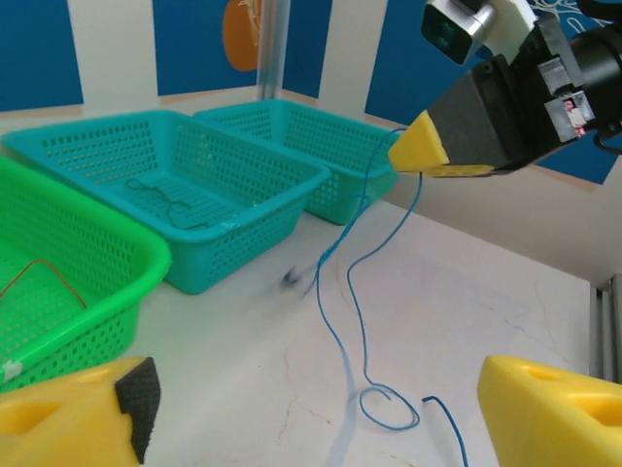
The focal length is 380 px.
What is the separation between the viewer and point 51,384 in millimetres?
76

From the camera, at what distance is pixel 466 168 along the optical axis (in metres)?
0.229

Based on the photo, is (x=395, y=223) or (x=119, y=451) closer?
(x=119, y=451)

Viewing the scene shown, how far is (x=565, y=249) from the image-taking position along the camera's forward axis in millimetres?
631

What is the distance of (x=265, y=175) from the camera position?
570mm

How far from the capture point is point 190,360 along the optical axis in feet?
1.149

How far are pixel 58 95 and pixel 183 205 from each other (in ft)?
0.720

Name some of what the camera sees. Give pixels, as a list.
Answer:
- dark green cable [170, 202]

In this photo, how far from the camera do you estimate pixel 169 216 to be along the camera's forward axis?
547 millimetres

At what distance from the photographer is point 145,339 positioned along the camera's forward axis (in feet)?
1.190

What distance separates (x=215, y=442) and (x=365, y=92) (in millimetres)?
648

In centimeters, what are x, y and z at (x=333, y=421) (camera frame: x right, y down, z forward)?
(1.9, 15.8, 31.8)

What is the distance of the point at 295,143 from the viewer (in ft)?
2.740

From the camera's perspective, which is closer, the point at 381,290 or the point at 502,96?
the point at 502,96

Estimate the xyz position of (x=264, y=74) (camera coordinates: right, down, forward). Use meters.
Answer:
(-0.101, -0.342, 0.823)

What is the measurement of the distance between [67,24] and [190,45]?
0.200 meters

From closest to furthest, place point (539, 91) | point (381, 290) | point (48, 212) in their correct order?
point (539, 91)
point (48, 212)
point (381, 290)

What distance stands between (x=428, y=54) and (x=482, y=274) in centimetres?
38.4
